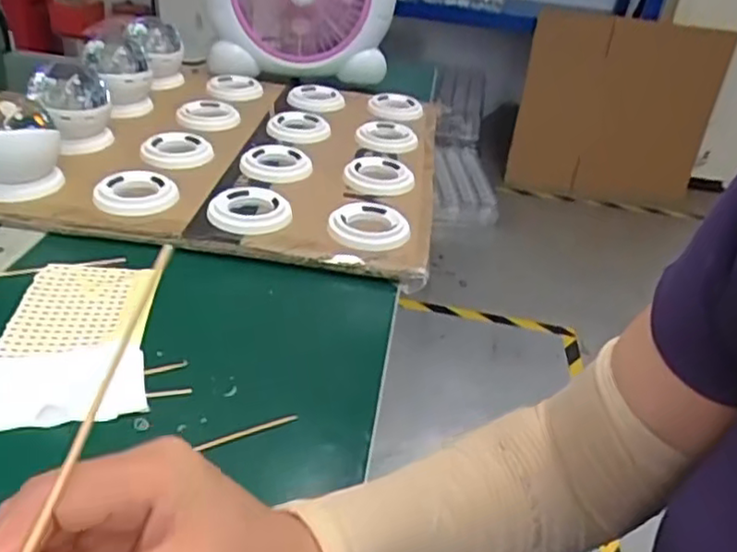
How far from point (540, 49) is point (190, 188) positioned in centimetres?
231.3

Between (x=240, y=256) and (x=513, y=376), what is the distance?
1416 millimetres

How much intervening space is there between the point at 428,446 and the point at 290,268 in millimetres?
1220

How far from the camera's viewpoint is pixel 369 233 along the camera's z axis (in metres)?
0.587

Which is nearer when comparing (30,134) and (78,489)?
(78,489)

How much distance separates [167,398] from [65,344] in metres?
0.094

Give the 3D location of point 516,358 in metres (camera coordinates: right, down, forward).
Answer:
(0.418, 0.233, 1.899)

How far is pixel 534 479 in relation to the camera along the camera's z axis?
345 millimetres

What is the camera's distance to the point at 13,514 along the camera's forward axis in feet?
0.645

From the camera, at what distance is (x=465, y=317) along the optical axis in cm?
196.7

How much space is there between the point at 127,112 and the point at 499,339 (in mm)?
1343

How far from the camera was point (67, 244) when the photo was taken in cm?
57.9

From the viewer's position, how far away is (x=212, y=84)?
37.97 inches

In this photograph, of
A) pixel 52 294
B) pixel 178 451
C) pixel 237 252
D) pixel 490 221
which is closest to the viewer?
pixel 178 451

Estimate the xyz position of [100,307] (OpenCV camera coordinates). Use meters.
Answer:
(-0.197, 0.023, 0.493)

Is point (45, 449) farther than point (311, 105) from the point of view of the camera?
No

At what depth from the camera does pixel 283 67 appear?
3.512 feet

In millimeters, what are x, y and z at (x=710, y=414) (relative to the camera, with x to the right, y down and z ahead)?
(143, 58, 281)

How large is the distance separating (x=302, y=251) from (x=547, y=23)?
248.3cm

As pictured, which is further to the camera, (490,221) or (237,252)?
(490,221)

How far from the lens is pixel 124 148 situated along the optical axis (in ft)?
2.540

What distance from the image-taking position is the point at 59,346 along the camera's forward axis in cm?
45.3

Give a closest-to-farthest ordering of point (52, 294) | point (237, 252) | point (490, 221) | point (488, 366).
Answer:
1. point (52, 294)
2. point (237, 252)
3. point (488, 366)
4. point (490, 221)
